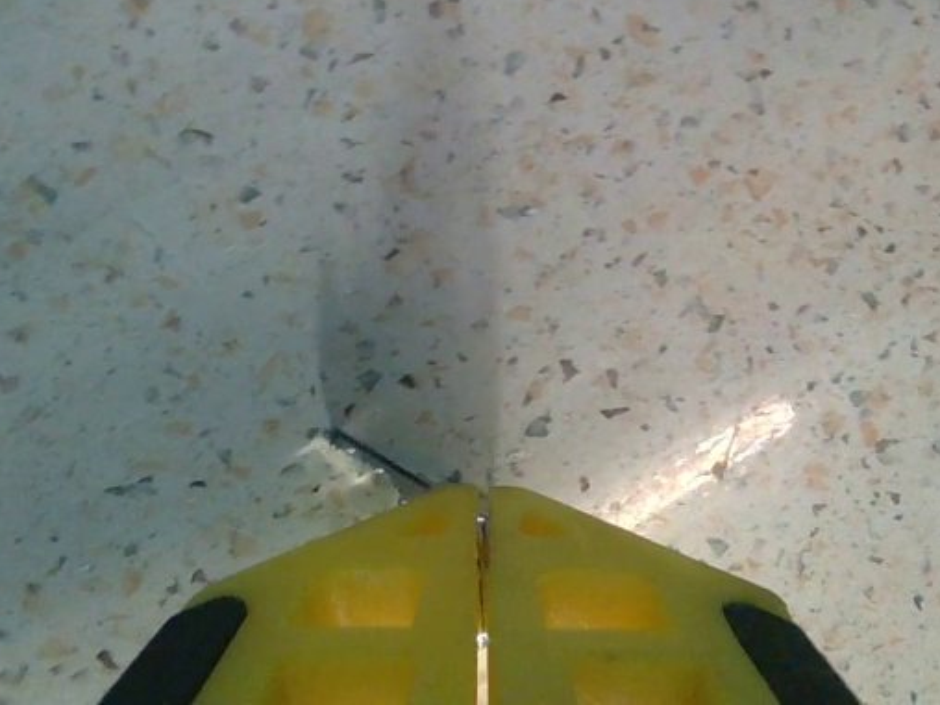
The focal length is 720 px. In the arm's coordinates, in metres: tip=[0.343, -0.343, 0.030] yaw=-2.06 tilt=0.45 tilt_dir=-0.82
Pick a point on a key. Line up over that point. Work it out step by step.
Key: at (367, 457)
Where the gripper would land: (467, 481)
Offset right in the picture ≈ -0.014 m
Offset up in the picture ≈ 0.004 m
Picture right, in the arm's axes = (cos(yaw), sin(yaw)) = (cos(-2.06), sin(-2.06)) = (-0.470, -0.883)
Picture up, in the arm's axes = (-sin(yaw), cos(yaw)) = (0.883, -0.470)
Move = offset right × picture right + offset up × picture up = -0.014 × (-0.470, -0.883) + 0.004 × (0.883, -0.470) = (0.010, 0.010) m
New position = tip + move = (0.343, -0.343) + (0.010, 0.010) = (0.353, -0.333) m
Length of the move = √(0.010² + 0.010²) = 0.014 m
Already lined up (within 0.02 m)? 0.014 < 0.02, so yes
